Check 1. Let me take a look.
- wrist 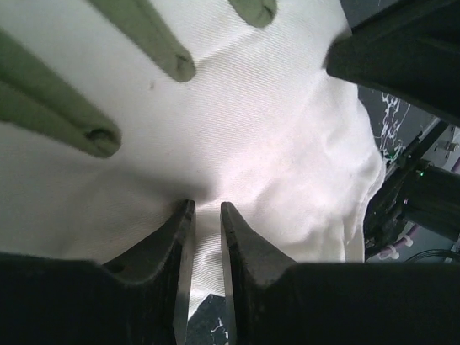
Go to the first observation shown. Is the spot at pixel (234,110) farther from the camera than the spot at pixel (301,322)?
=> yes
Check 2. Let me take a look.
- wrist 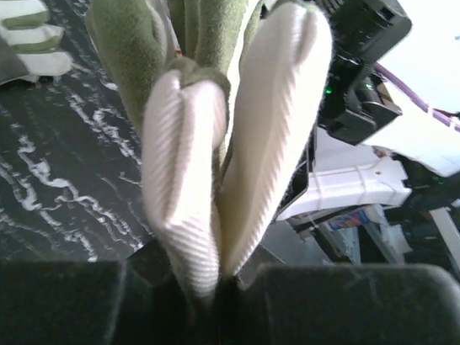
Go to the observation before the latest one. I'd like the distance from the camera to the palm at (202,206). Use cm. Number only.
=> 14.9
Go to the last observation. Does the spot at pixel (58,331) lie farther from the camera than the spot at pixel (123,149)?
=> no
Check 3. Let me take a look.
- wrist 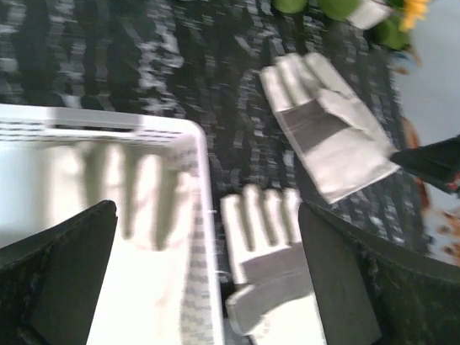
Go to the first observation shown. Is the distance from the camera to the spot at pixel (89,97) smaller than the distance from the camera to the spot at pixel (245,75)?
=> yes
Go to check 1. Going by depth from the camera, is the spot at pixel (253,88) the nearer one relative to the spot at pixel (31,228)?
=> no
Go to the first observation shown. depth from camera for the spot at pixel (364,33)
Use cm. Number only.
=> 12.4
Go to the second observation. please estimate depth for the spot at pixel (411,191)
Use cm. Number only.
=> 48.5
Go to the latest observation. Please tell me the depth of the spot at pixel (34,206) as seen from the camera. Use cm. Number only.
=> 31.4
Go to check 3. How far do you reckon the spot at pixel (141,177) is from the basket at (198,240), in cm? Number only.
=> 8.7
